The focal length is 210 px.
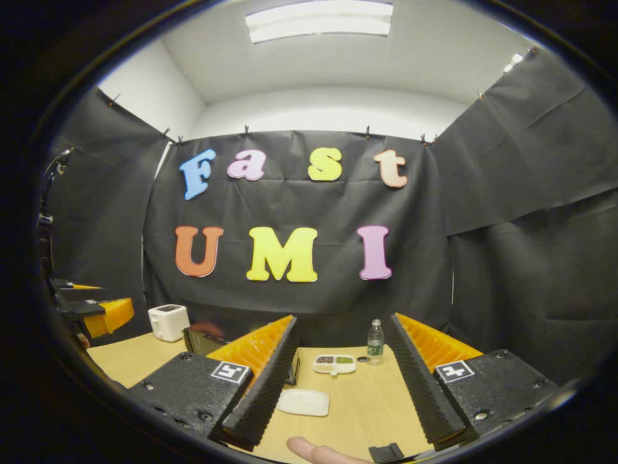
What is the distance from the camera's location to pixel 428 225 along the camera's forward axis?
3.352 ft

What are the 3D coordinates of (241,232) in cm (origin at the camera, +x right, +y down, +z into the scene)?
(-37.4, 0.5, 109.9)

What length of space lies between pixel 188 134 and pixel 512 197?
2.670 meters

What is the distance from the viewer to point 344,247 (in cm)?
105.1

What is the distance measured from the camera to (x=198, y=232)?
107.9cm

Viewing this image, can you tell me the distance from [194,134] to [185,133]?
0.146 m

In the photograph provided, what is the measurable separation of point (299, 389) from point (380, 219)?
3.247ft

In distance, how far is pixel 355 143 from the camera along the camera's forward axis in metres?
1.253

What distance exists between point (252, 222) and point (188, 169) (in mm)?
681

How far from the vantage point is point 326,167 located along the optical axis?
47.43 inches

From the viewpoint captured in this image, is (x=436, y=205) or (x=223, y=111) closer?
(x=436, y=205)

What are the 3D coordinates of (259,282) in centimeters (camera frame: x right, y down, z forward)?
(-26.2, 29.0, 101.2)

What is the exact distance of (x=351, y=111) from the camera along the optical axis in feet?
5.068

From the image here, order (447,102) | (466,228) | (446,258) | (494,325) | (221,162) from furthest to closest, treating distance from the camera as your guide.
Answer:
(447,102)
(221,162)
(446,258)
(466,228)
(494,325)

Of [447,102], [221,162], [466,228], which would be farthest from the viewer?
[447,102]

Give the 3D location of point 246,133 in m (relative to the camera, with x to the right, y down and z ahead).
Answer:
(-0.469, -0.785, 1.271)

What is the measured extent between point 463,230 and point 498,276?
0.358 meters

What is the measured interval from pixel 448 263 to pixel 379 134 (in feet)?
3.606

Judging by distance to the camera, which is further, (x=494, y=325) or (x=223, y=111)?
(x=223, y=111)

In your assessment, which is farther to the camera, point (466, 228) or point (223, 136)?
point (223, 136)

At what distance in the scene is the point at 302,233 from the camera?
3.598 ft

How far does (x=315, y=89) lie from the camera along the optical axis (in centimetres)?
174.5

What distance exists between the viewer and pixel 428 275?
3.084ft
